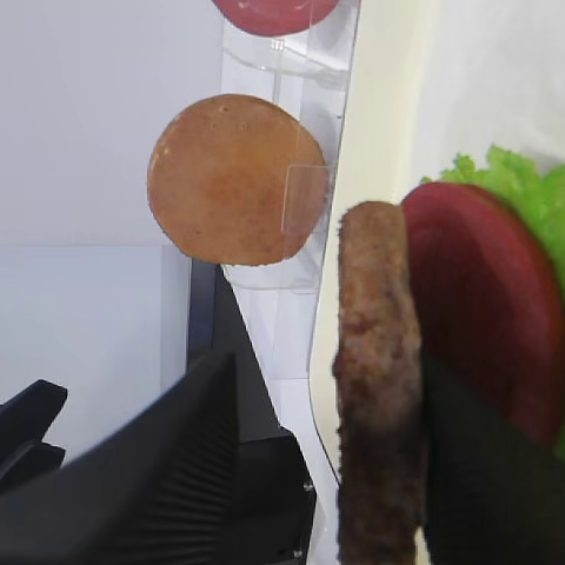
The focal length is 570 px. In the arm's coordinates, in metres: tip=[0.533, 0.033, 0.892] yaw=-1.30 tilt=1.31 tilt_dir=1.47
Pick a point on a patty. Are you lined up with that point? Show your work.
Patty: pixel (379, 390)
Spot straight below the gripper: (502, 372)
Offset right in the image ~ 0.024 m (measured parallel to the ground, though from here the point appears left of the landing spot)
Offset up in the image ~ 0.005 m (measured parallel to the ground, though from here the point appears below the landing spot)
Image right, in the arm's axes = (cos(yaw), sin(yaw)) = (cos(-1.30), sin(-1.30)) = (0.267, -0.964)
Image up, in the arm's axes = (-sin(yaw), cos(yaw)) = (0.964, 0.267)
Move = offset right * image right + offset up * image up = 0.024 * (0.267, -0.964) + 0.005 * (0.964, 0.267) = (0.011, -0.022) m
New position = tip + move = (0.533, 0.033) + (0.011, -0.022) = (0.544, 0.011) m
Length of the move = sqrt(0.011**2 + (-0.022)**2) = 0.025 m
Lined up (within 0.02 m)? 0.025 >= 0.02, so no
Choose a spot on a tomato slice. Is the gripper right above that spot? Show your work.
Tomato slice: pixel (485, 306)
Spot straight below the gripper: (502, 372)
Offset right in the image ~ -0.006 m
Offset up in the image ~ 0.015 m
Image right, in the arm's axes = (cos(yaw), sin(yaw)) = (cos(-1.30), sin(-1.30)) = (0.267, -0.964)
Image up, in the arm's axes = (-sin(yaw), cos(yaw)) = (0.964, 0.267)
Move = offset right * image right + offset up * image up = -0.006 * (0.267, -0.964) + 0.015 * (0.964, 0.267) = (0.013, 0.010) m
New position = tip + move = (0.533, 0.033) + (0.013, 0.010) = (0.546, 0.043) m
Length of the move = sqrt(0.013**2 + 0.010**2) = 0.016 m
Lined up (within 0.02 m)? 0.016 < 0.02, so yes
